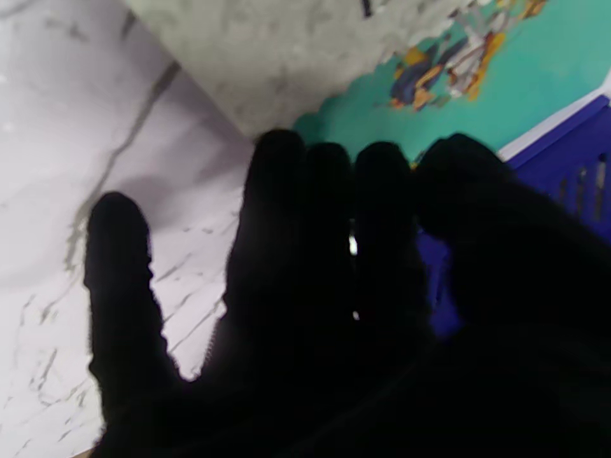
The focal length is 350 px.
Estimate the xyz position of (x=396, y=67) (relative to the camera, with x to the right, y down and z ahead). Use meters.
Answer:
(0.032, -0.058, 0.130)

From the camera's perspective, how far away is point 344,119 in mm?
136

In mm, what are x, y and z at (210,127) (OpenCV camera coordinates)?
(-30, -32, 106)

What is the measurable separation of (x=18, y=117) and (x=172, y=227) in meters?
0.064

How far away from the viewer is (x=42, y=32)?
0.216ft

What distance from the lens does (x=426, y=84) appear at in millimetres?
147

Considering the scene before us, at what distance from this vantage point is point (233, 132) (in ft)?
0.368

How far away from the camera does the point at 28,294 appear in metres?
0.115

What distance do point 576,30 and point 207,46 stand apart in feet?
0.590

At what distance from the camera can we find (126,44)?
7.6 cm

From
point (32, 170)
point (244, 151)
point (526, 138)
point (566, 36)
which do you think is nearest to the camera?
point (32, 170)

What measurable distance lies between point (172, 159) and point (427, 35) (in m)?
0.098

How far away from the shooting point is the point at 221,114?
105 mm

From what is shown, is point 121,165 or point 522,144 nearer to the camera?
point 121,165

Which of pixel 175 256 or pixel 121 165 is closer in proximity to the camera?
pixel 121 165

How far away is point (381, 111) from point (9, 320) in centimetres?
16.7

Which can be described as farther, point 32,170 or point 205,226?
point 205,226

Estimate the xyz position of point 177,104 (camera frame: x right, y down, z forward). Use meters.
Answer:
(-0.036, -0.035, 0.094)

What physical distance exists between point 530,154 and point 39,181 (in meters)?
0.276

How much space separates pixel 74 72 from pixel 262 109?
54 millimetres

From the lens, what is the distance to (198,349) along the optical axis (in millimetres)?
229

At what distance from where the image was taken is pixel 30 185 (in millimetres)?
87

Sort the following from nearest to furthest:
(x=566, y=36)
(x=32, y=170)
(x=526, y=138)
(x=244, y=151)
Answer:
(x=32, y=170) < (x=244, y=151) < (x=566, y=36) < (x=526, y=138)
